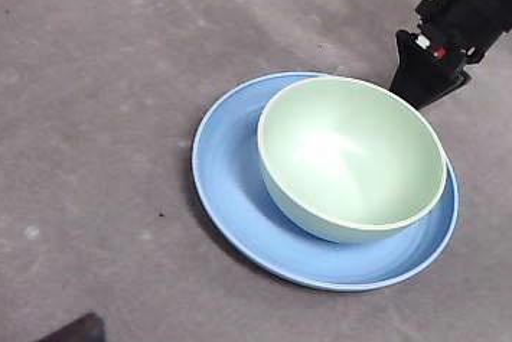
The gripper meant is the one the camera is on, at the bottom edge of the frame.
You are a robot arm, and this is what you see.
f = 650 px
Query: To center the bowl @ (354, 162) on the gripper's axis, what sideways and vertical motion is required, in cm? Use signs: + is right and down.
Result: (0.2, 10.2)
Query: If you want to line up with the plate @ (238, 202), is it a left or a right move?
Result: left
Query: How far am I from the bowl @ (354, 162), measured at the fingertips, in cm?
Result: 39.2
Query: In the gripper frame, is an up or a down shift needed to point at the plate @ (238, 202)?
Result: down
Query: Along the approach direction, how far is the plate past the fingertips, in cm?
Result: 32.2
